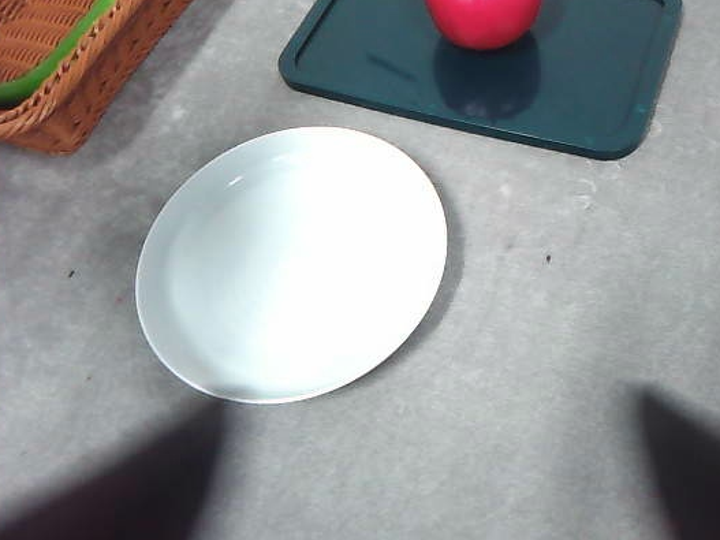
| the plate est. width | 18.4cm |
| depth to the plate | 37.6cm |
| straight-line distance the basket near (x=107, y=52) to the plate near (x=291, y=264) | 21.7cm |
